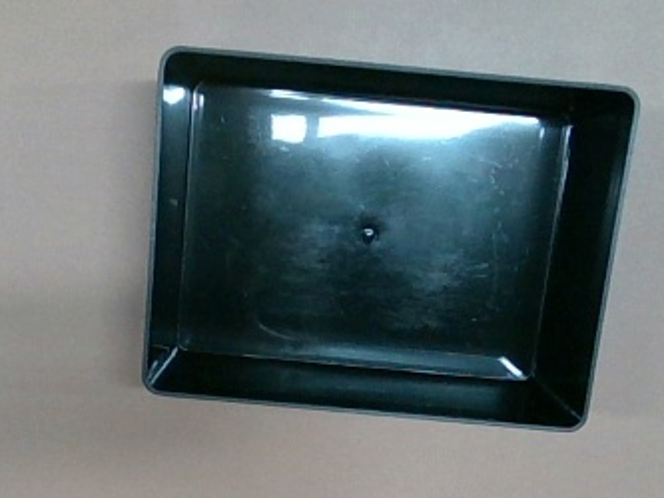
[request] What's the range from the camera to the point at (449, 246)? Tell me briefly.
[reply] 64.6cm from the camera.
[request] Judging from the image, how far is the point at (194, 483) from the point at (34, 467)? Answer in a sentence.
[reply] They're about 14.2cm apart.
[request] What's the z-distance of the point at (613, 36) from the camera? Tell me briefly.
[reply] Somewhere near 63.8cm.
[request] Estimate the true distance between the point at (485, 126) and the point at (361, 166). Answer in a sentence.
[reply] It's about 10.3cm.
[request] Determine whether the point at (66, 198) is located at a distance greater than 100cm from the camera. Yes or no?
[reply] no
[request] If I'm looking through this camera, how far away is the point at (34, 467)? Answer in a sentence.
[reply] It's 64.6cm away.
